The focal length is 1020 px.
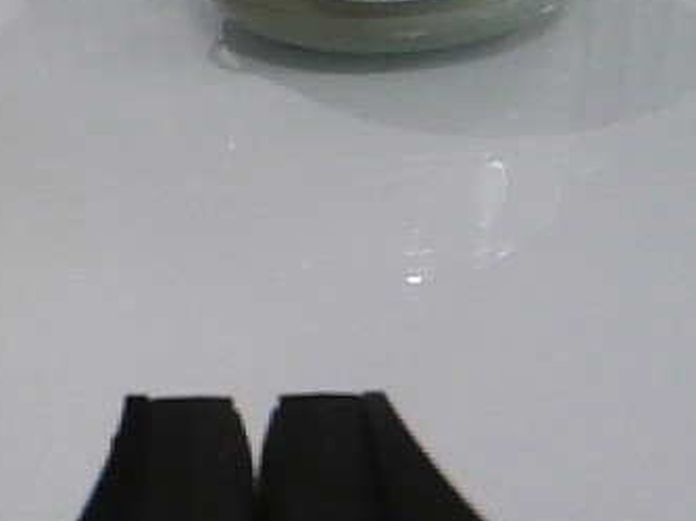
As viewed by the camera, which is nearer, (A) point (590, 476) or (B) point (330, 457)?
(B) point (330, 457)

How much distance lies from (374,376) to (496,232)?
108 millimetres

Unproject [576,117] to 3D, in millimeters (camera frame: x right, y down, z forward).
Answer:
(116, -74, 539)

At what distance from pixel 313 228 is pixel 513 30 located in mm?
217

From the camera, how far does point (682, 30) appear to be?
626mm

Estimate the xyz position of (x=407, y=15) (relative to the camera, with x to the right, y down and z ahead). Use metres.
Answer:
(0.032, -0.134, 0.559)

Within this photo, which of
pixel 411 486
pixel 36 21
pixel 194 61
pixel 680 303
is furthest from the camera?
pixel 36 21

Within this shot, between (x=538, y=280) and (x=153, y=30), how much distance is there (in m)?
0.358

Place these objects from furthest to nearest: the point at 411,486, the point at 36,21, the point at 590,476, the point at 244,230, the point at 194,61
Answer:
the point at 36,21
the point at 194,61
the point at 244,230
the point at 590,476
the point at 411,486

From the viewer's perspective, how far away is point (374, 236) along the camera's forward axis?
45.0 cm

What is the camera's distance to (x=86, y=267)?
439 millimetres

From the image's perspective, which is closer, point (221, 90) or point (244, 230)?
point (244, 230)

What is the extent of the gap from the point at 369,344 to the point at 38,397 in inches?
4.88

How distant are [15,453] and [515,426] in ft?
0.555

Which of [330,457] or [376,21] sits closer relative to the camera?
[330,457]

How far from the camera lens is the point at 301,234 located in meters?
0.454

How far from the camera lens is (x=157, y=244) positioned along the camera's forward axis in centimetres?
45.3

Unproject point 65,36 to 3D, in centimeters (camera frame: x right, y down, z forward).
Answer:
(-18.8, -14.9, 66.3)

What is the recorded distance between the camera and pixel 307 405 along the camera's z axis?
112 millimetres

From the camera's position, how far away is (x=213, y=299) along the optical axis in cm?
41.7

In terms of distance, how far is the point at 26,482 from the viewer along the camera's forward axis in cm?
33.8

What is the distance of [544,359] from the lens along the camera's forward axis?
1.247 ft

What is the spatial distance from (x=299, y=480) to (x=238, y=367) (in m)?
0.284
